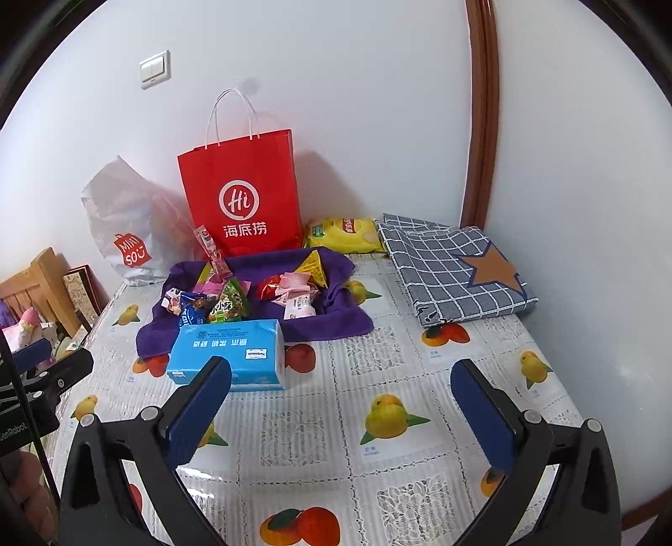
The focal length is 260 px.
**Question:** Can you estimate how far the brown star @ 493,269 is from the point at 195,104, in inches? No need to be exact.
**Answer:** roughly 30 inches

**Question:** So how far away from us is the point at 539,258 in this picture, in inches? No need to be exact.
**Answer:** roughly 17 inches

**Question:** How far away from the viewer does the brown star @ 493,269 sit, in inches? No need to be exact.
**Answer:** roughly 19 inches

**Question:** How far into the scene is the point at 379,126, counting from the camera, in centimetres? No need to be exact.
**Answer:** roughly 51 centimetres

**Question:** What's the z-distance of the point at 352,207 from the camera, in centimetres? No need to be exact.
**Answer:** roughly 62 centimetres

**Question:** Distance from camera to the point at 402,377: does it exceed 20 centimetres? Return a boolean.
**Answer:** true

